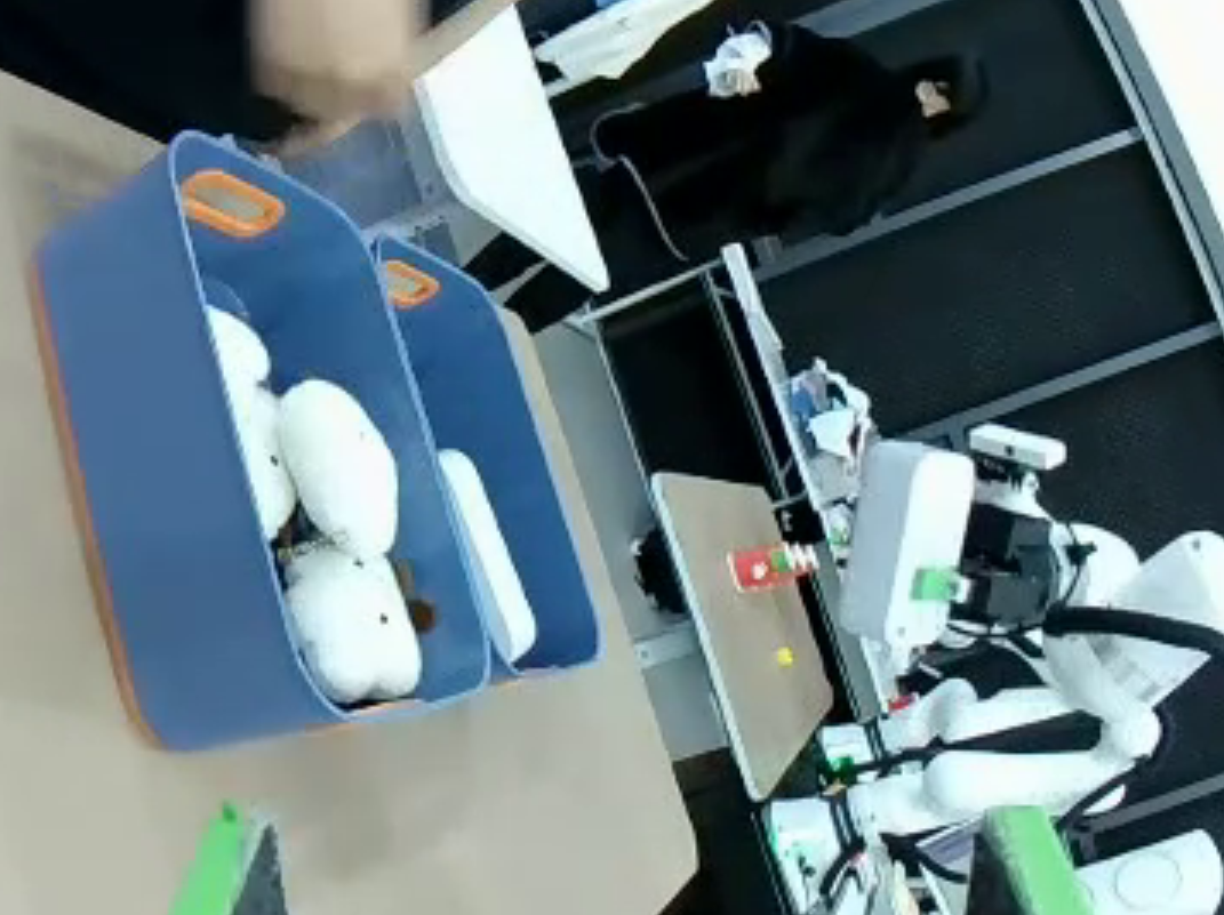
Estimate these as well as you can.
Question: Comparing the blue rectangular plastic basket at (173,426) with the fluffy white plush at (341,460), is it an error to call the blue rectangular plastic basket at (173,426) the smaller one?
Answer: yes

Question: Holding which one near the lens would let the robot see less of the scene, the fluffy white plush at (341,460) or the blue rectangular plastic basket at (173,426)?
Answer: the blue rectangular plastic basket

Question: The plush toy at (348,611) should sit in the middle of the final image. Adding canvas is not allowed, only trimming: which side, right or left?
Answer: right

